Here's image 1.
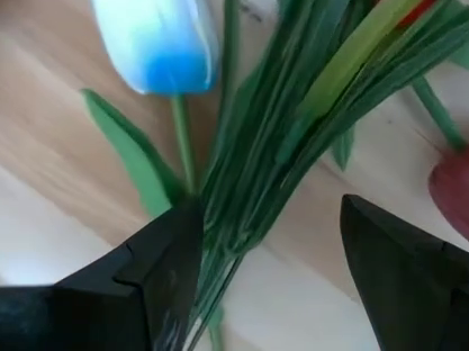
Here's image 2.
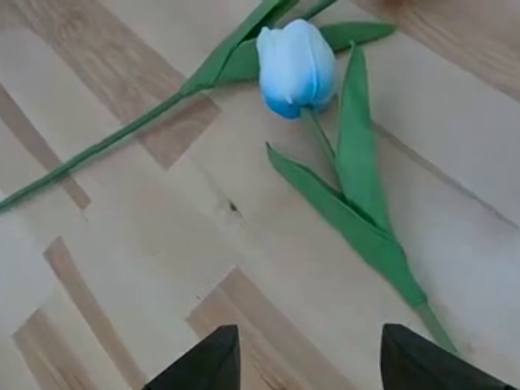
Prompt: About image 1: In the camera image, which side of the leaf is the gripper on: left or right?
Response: right

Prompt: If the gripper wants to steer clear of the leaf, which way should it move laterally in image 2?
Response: left

